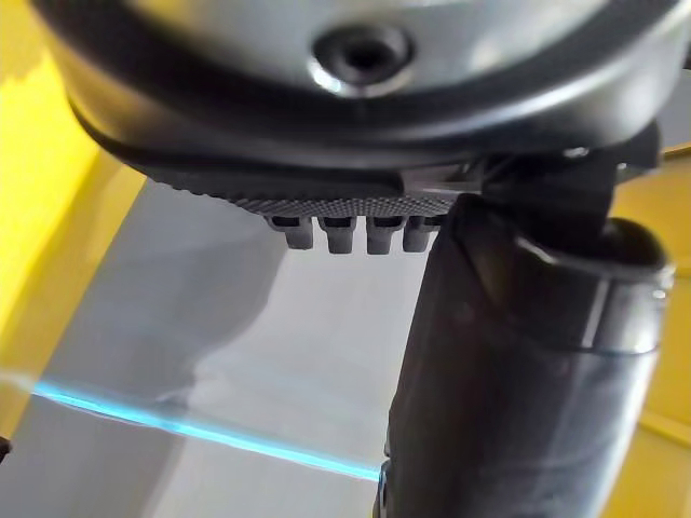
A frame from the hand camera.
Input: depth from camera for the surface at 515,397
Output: Approximately 5.1 centimeters.
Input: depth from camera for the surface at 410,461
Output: Approximately 6.6 centimeters.
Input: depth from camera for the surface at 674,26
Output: Approximately 4.1 centimeters.
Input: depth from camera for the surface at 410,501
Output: Approximately 6.9 centimeters.
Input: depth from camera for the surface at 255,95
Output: Approximately 4.6 centimeters.
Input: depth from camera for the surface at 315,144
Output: Approximately 5.1 centimeters.
